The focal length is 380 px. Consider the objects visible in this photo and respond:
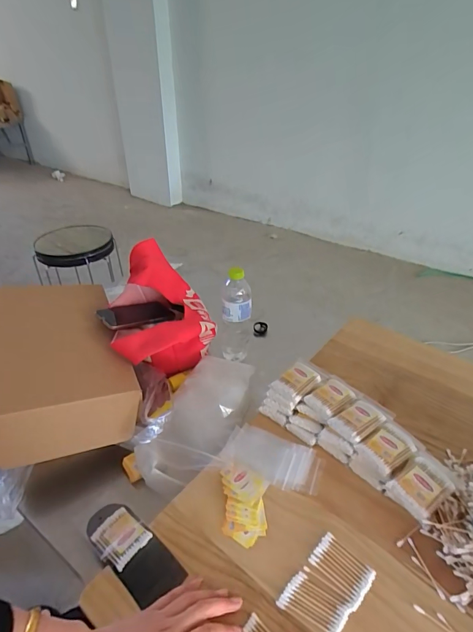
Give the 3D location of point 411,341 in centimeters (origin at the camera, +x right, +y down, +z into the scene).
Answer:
(37.6, 5.5, 80.5)

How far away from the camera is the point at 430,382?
2.404 feet

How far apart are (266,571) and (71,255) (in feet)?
4.358

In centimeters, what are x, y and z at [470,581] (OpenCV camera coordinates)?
(27.6, 31.2, 44.2)

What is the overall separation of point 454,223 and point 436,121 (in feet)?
2.068

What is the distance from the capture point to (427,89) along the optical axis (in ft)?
4.314

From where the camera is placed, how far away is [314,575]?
471mm

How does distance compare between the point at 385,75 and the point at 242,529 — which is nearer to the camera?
the point at 242,529

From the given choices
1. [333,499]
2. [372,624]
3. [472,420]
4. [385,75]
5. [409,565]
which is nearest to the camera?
[372,624]

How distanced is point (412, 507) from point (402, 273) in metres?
1.811

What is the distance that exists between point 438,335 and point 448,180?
0.705m

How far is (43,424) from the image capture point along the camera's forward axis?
612mm

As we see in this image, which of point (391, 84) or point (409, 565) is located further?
point (391, 84)

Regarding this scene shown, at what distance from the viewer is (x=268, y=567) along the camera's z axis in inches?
18.88

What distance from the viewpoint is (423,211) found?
189.4cm

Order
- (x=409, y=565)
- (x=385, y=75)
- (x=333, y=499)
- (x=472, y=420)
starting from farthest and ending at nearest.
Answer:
(x=385, y=75)
(x=472, y=420)
(x=333, y=499)
(x=409, y=565)

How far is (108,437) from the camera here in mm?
645

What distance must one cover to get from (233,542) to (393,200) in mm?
1817

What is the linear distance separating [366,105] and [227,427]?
1.274 metres

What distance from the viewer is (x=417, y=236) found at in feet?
6.690

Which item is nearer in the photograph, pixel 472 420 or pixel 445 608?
pixel 445 608

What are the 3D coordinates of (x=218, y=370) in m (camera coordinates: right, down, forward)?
(-0.036, 0.111, 0.757)

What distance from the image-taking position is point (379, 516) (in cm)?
53.9
